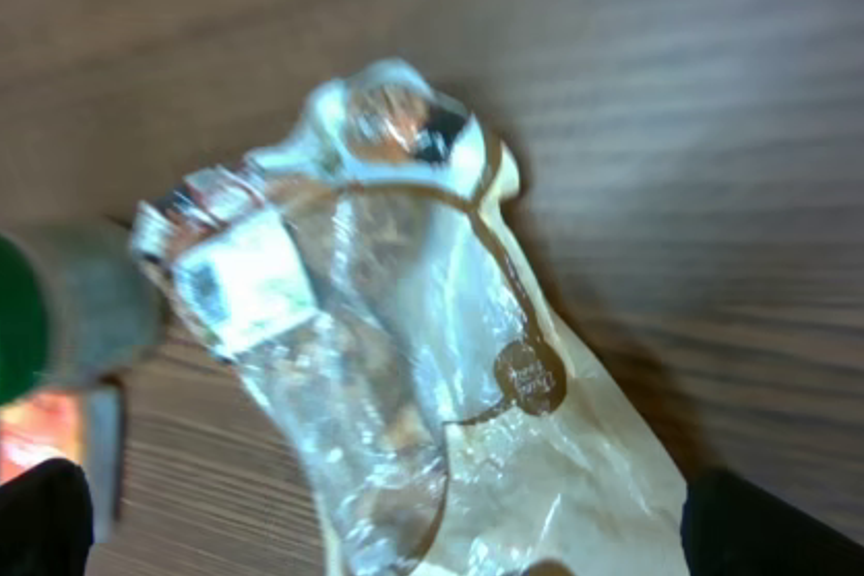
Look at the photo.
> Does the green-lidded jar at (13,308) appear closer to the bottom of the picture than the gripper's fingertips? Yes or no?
No
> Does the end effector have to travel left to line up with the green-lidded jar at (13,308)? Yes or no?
Yes
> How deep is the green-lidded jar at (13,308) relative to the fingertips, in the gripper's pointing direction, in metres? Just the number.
0.120
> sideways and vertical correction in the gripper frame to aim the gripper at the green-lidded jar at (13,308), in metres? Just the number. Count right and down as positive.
(-0.125, 0.038)
